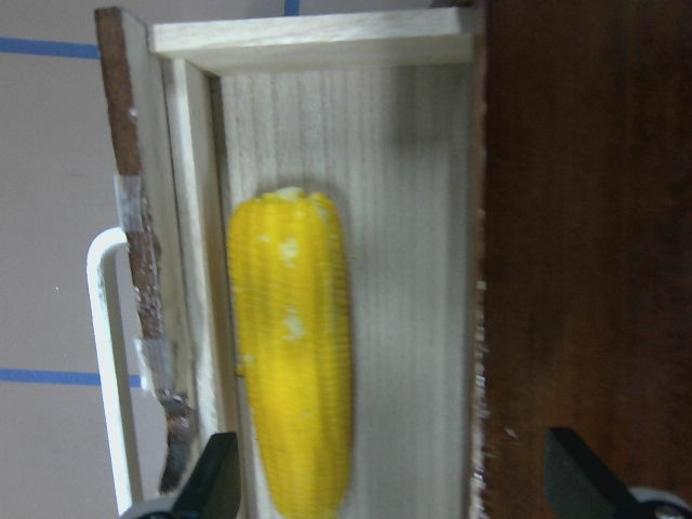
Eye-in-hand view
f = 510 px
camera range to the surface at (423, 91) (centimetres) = 25.5
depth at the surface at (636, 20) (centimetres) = 16.5
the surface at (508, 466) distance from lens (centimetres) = 19.2
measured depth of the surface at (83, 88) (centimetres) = 36.2
